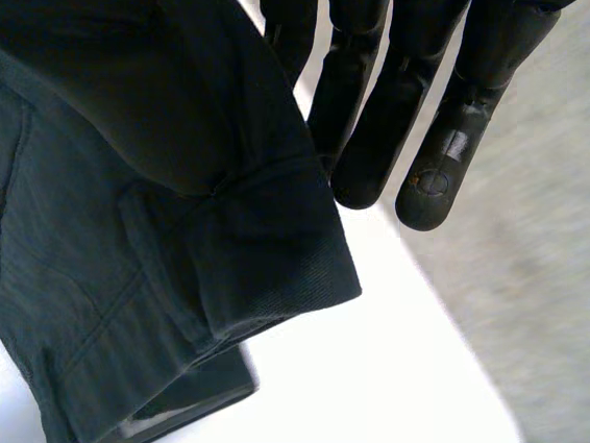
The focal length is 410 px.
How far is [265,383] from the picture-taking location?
394mm

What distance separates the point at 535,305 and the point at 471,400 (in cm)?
17.9

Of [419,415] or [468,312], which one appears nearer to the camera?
[419,415]

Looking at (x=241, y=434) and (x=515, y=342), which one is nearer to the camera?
(x=241, y=434)

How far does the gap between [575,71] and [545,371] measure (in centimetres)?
45.5

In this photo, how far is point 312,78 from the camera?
0.81 meters

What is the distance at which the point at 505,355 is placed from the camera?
0.68 metres

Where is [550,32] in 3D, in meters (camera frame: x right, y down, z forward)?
(0.360, -0.266, 0.568)

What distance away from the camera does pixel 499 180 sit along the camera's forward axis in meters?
0.64

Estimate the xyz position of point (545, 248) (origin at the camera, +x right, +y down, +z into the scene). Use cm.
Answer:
(38.1, 4.1, 61.8)

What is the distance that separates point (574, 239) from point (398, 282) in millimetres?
262

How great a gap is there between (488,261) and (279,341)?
41.4 cm

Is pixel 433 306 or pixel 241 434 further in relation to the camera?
pixel 433 306

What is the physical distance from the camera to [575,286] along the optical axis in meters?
0.60

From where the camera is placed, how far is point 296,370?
16.78 inches

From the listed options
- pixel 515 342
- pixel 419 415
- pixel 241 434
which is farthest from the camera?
pixel 515 342

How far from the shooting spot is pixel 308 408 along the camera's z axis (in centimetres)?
41.2

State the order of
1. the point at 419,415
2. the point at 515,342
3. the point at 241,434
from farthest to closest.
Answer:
the point at 515,342
the point at 419,415
the point at 241,434

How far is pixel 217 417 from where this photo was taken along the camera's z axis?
1.132 ft

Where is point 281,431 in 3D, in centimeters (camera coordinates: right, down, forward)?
(-1.2, 19.3, 37.8)

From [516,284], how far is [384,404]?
0.32 metres

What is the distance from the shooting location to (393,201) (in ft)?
2.46

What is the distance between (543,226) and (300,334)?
0.42 m
